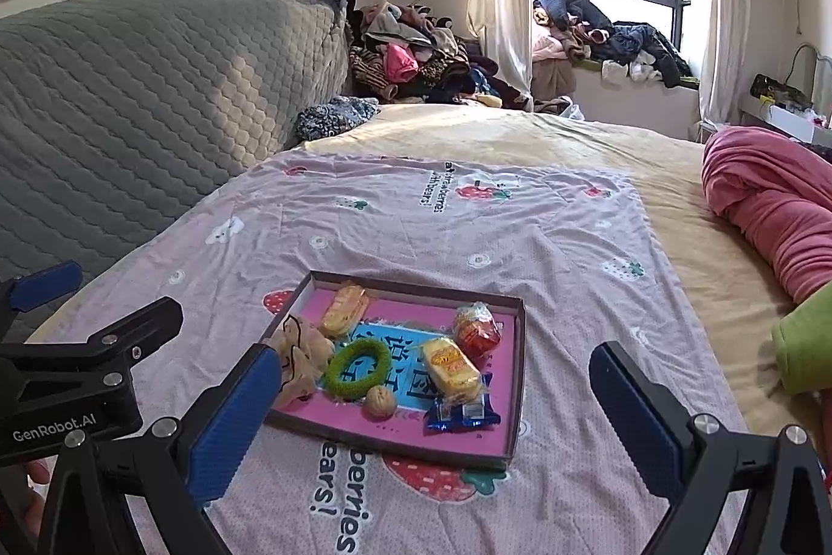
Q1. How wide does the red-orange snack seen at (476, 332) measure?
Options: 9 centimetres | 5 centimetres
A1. 5 centimetres

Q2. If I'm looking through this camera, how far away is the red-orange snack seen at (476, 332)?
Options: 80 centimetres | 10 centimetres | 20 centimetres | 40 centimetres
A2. 40 centimetres

